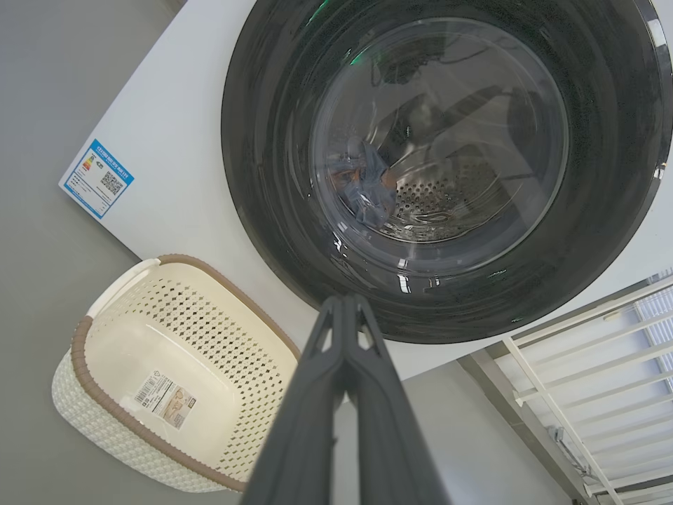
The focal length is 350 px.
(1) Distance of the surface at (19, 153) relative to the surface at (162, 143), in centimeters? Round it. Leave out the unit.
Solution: 24
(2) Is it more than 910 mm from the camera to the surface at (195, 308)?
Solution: No.
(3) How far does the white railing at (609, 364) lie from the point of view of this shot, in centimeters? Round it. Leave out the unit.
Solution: 113
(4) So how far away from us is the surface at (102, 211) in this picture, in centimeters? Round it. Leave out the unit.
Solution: 48
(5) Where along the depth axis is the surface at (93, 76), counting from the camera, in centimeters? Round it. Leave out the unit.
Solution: 64
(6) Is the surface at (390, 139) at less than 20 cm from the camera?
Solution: No.
